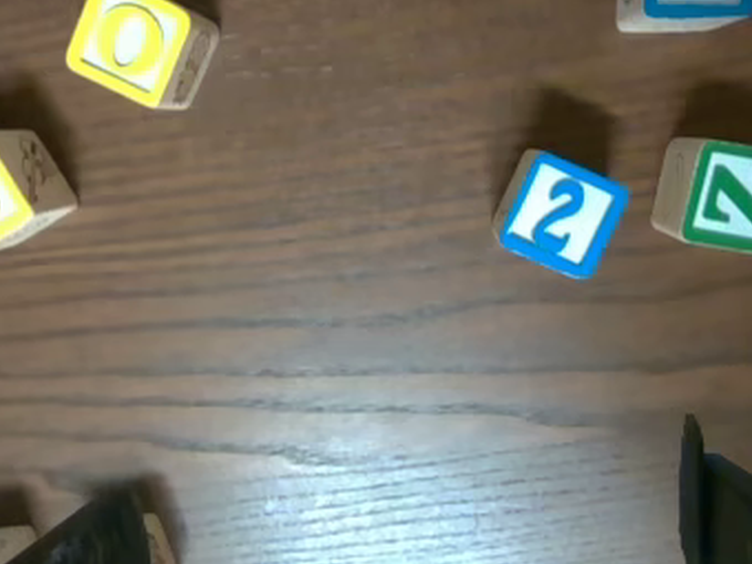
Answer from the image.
Q1. Is the x-value of the blue-lettered cube at x=562, y=204 larger than that of the yellow cube at x=144, y=43 in the image?
A1. yes

Q2. If a hand at the photo's centre reaches for the yellow cube at x=144, y=43, does it go right or left?
A2. left

Q3. Annotating this image, I draw a line starting at the gripper and ending at the blue-lettered cube at x=562, y=204. Does it head left or right?
A3. right

